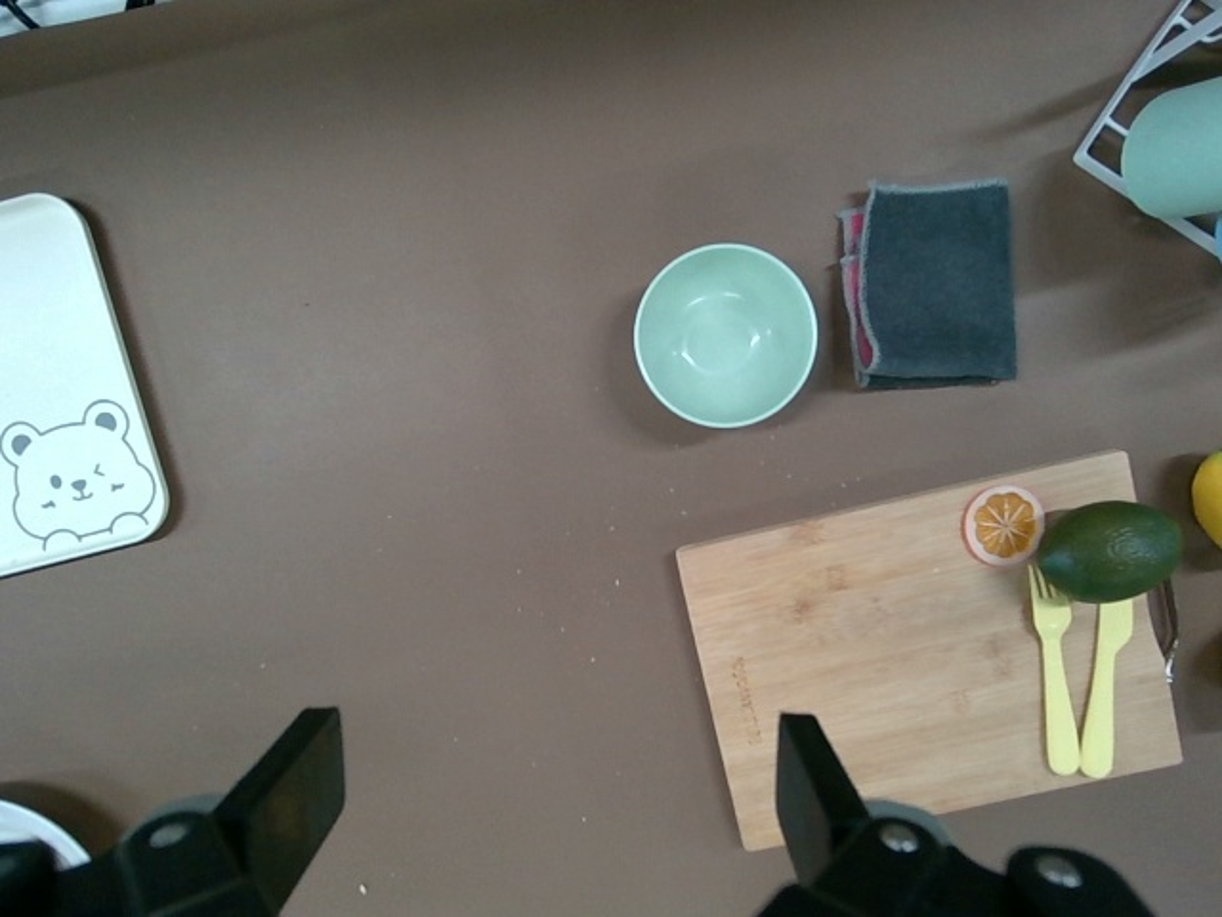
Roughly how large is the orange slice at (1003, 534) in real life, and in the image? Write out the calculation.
True span ≈ 5.8 cm
Edges: (1003, 486), (1003, 566)
Apparent span = 566 - 486 = 80 px
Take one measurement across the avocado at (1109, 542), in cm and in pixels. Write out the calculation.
True span ≈ 6.5 cm
Edges: (1109, 501), (1109, 600)
Apparent span = 600 - 501 = 99 px
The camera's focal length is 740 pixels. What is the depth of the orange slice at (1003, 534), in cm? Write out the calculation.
Depth = focal length * true span / apparent span = 740 * 5.8 / 80 = 53.6 cm
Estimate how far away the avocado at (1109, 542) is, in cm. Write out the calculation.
Depth = focal length * true span / apparent span = 740 * 6.5 / 99 = 48.6 cm
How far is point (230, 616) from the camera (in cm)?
57.3
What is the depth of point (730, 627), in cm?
54.4
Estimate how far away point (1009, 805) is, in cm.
55.7
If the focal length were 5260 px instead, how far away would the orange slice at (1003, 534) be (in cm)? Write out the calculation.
Depth = focal length * true span / apparent span = 5260 * 5.8 / 80 = 381.4 cm
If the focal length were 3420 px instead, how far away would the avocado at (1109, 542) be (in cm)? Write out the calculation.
Depth = focal length * true span / apparent span = 3420 * 6.5 / 99 = 224.5 cm
